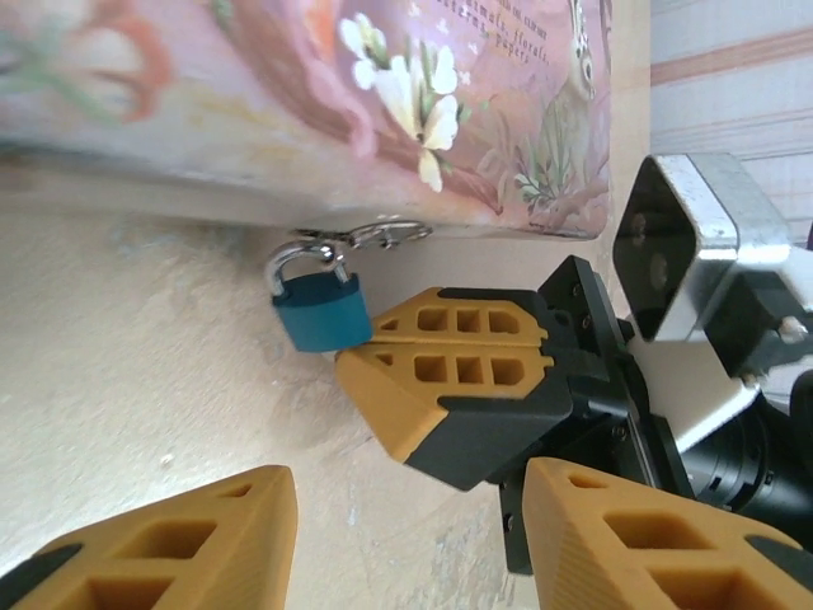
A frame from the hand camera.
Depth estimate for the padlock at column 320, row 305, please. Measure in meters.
0.133
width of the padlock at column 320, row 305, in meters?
0.024
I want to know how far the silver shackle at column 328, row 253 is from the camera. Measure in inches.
5.1
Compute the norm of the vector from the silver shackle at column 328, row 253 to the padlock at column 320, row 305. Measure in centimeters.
1.5
